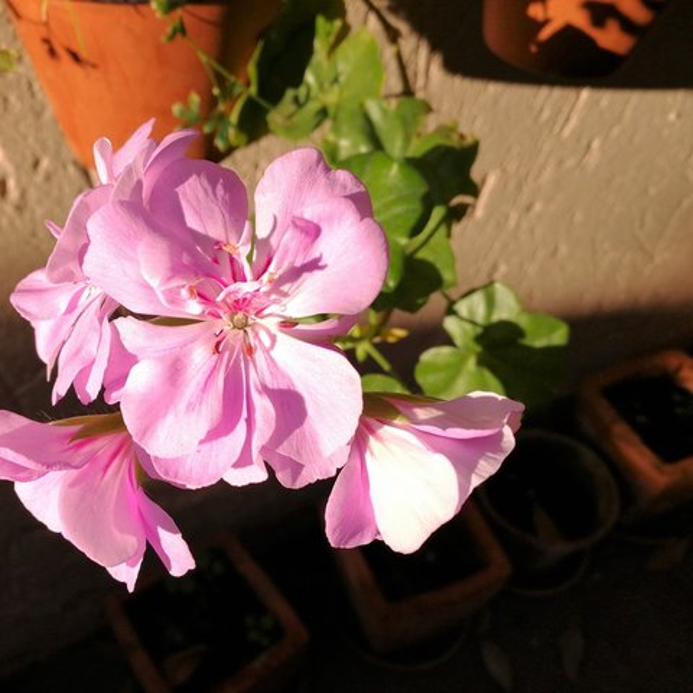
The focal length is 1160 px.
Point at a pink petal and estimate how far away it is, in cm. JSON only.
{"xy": [305, 406], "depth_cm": 19.4}
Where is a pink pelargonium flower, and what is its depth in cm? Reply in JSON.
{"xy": [240, 316], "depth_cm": 20.3}
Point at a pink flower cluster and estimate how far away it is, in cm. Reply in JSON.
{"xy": [223, 361], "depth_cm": 19.9}
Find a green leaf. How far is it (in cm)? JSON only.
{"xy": [500, 347], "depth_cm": 31.3}
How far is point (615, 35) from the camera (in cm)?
26.5
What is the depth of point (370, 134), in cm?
27.2
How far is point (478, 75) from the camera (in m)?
0.335
